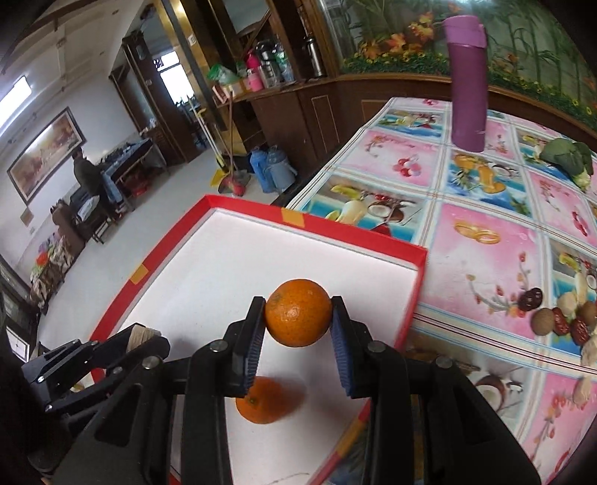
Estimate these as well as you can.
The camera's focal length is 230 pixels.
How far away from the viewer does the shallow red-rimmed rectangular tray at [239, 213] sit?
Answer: It's roughly 0.262 m from the lens.
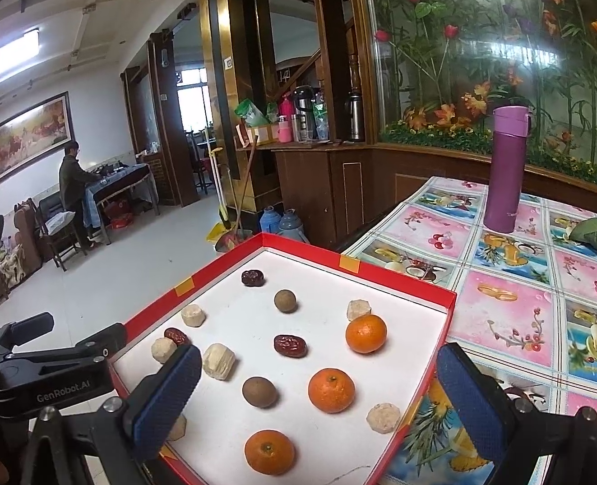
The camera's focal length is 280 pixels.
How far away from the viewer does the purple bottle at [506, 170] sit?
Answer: It's roughly 0.346 m from the lens.
